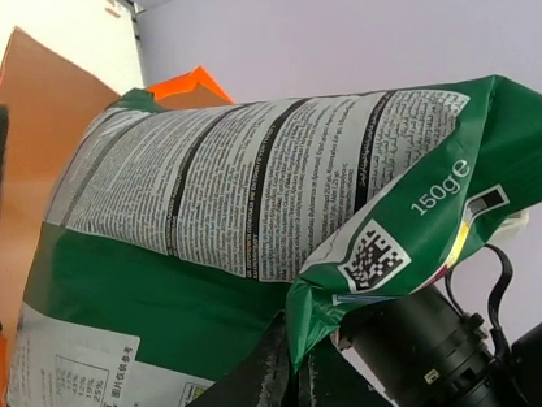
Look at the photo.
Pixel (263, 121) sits 16.7 cm from the camera.
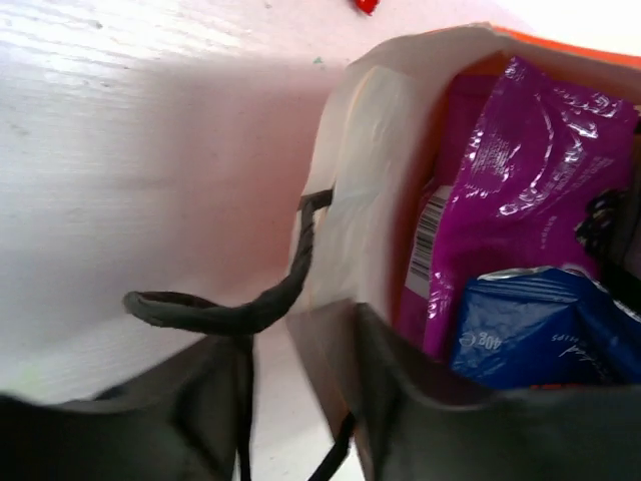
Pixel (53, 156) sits 12.6 cm from the camera.
